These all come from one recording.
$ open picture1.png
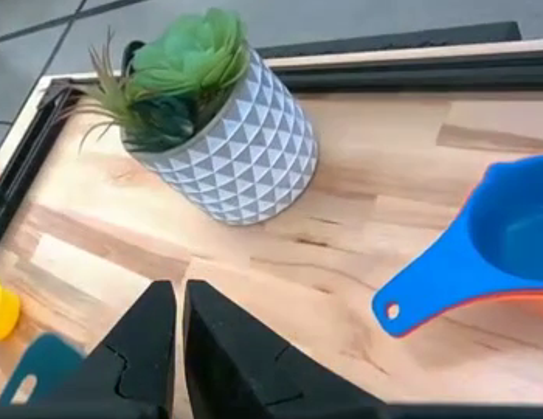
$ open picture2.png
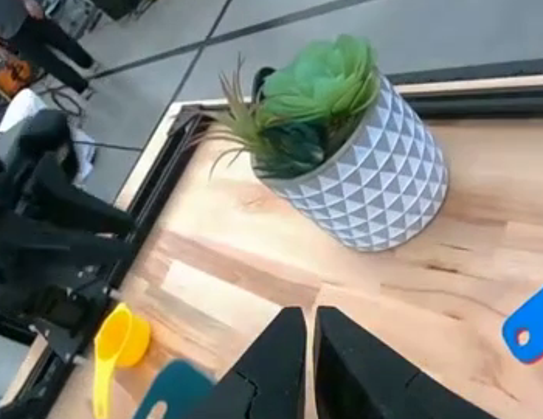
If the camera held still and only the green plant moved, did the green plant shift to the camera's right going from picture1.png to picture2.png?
yes
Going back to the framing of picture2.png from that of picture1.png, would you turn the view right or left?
left
